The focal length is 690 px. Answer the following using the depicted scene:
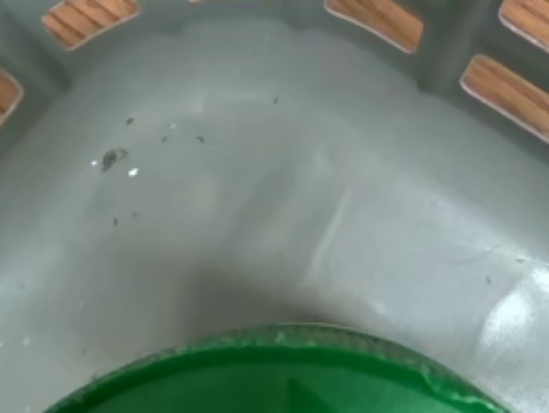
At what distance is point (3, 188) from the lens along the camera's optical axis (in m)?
0.138

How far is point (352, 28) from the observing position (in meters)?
0.131

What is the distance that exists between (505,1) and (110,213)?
88 mm

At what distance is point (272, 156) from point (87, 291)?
0.048 m

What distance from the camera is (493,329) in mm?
136

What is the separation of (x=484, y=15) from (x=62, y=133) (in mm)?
85

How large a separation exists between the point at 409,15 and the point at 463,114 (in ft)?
0.081

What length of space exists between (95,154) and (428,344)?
79 millimetres

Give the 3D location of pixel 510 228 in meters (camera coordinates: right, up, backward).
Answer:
(0.048, -0.005, -0.137)

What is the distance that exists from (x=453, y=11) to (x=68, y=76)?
7.3 cm

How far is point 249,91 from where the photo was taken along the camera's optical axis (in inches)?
5.75

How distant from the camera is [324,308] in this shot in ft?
0.456

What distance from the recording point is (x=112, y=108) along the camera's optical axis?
14.4cm

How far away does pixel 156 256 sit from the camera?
0.143 meters

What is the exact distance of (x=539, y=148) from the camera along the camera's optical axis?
126 millimetres

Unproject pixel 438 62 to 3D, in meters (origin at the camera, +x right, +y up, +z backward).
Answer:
(0.029, 0.026, -0.124)

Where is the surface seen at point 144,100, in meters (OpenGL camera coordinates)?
(-0.027, 0.022, -0.145)

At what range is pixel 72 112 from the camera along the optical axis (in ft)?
0.462
